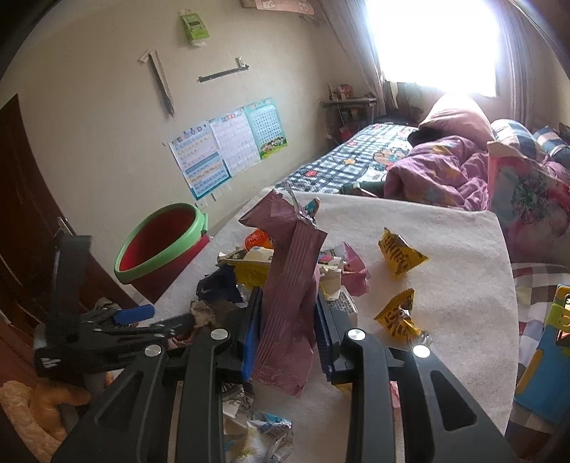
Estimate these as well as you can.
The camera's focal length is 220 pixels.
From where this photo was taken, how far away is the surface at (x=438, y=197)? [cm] Along the camera's viewing axis, the surface at (x=438, y=197) is 66.9cm out.
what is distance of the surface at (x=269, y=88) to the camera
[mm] The surface at (x=269, y=88) is at a depth of 1804mm.
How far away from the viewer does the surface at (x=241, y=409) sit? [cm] Measured from the camera, the surface at (x=241, y=409) is 17.7cm away.
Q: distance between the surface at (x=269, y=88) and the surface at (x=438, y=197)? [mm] The Euclidean distance from the surface at (x=269, y=88) to the surface at (x=438, y=197) measures 1921mm.
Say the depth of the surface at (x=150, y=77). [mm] From the lens, the surface at (x=150, y=77) is about 1028mm away.
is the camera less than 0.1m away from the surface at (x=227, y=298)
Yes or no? no
